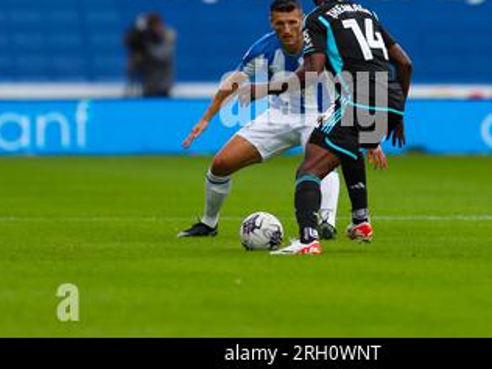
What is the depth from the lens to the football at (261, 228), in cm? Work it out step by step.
Edge pixels: (239, 231), (284, 231)
True size across the view ~ 32.3 cm
Apparent size = 284 - 239 = 45 px
Focal length ~ 1600 px
Depth = focal length * true size / apparent size = 1600 * 32.3 / 45 = 1148.4 cm
